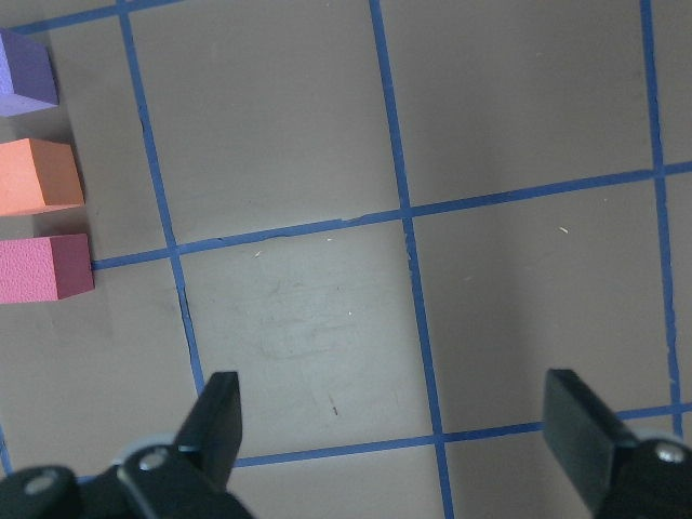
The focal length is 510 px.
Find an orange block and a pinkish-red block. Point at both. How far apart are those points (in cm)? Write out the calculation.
Orange block: pixel (39, 178), depth ~ 45.4 cm
Pinkish-red block: pixel (41, 269), depth ~ 46.1 cm
Gap across the image ~ 8.2 cm
Depth gap = 46.1 - 45.4 = 0.7 cm
Distance = sqrt(gap across the image**2 + depth gap**2) = sqrt(8.2**2 + 0.7**2) = 8.2 cm
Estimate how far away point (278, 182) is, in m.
0.498
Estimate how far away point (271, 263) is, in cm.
51.0
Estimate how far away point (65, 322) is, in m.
0.532
